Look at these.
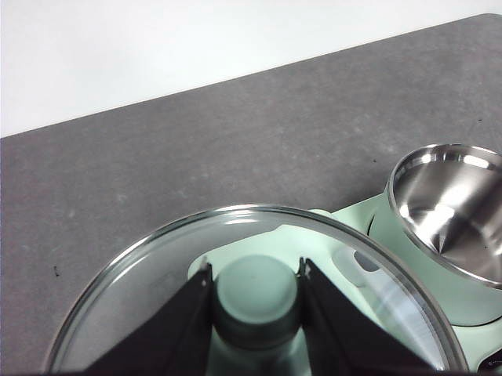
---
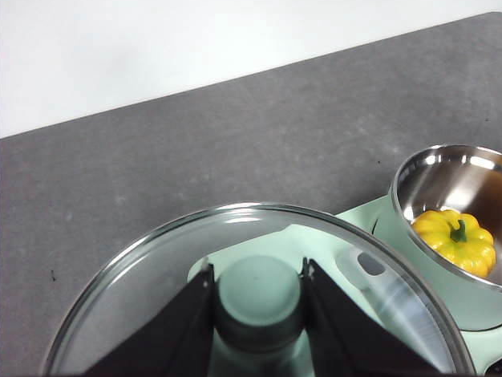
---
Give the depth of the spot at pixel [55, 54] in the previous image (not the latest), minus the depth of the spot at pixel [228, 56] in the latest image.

-13.0 cm

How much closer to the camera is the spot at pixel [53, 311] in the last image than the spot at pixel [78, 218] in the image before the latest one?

7.0 cm

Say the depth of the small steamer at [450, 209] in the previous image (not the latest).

Approx. 39.3 cm

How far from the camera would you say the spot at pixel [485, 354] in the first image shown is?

Approx. 31.9 cm

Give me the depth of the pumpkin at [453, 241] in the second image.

Approx. 33.9 cm

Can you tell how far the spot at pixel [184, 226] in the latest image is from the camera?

Approx. 18.7 cm

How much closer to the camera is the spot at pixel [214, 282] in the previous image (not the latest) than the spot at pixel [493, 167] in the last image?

24.1 cm

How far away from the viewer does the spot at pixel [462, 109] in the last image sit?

Approx. 61.8 cm

